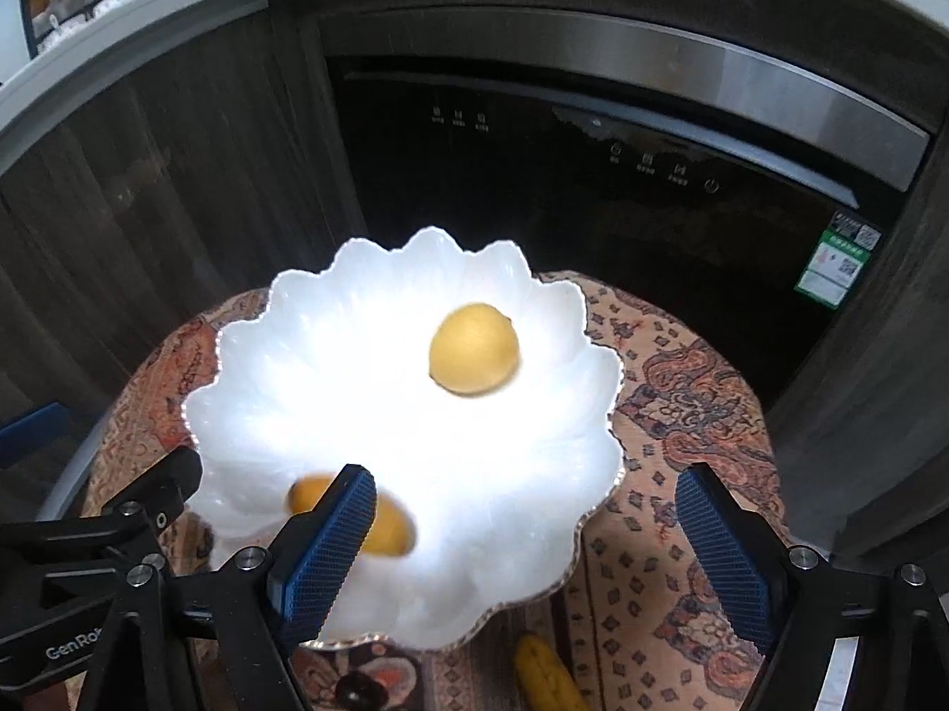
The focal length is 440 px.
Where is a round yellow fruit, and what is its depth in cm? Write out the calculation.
Location: (473, 354)
Endpoints: (467, 304), (478, 393)
Size in pixels = √((478 − 467)² + (393 − 304)²) = 90 px
Actual size ≈ 5.7 cm
Distance = focal length × actual size / size in pixels = 440 × 5.7 / 90 = 27.9 cm
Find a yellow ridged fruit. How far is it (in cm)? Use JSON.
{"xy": [559, 707], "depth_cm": 16.3}
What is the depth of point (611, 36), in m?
0.251
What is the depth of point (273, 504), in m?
0.237
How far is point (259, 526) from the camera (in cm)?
22.1
